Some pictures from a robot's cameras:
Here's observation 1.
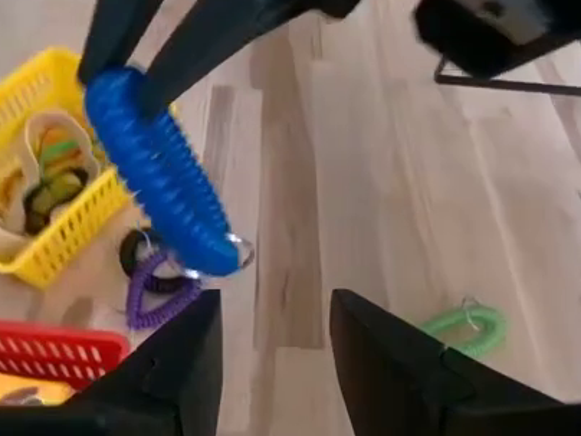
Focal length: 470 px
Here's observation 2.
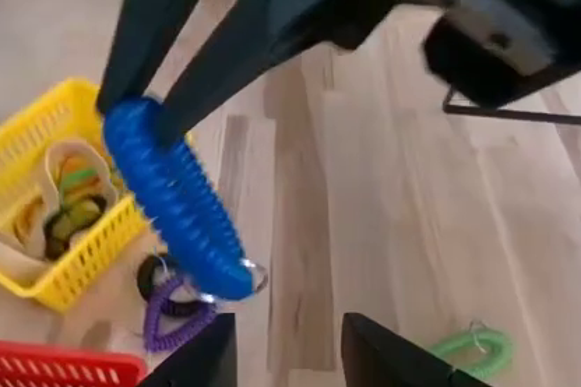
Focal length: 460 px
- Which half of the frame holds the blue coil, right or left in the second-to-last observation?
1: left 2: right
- 1
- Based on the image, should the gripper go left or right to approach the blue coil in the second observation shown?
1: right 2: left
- 2
